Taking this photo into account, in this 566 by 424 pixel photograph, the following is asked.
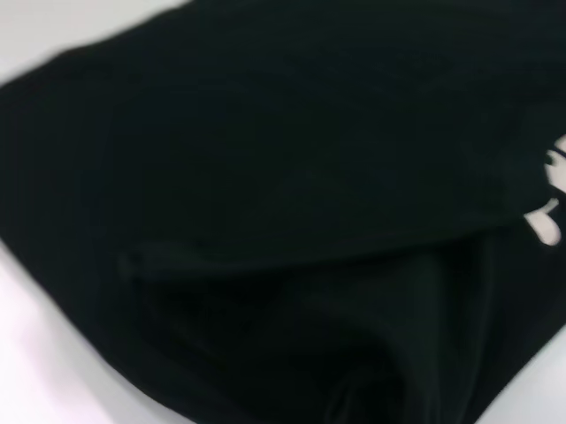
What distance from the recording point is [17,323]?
261 mm

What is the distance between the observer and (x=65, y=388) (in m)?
0.23

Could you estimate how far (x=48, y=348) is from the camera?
249 millimetres

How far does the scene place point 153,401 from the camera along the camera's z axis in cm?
22.6

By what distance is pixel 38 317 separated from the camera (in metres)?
0.26
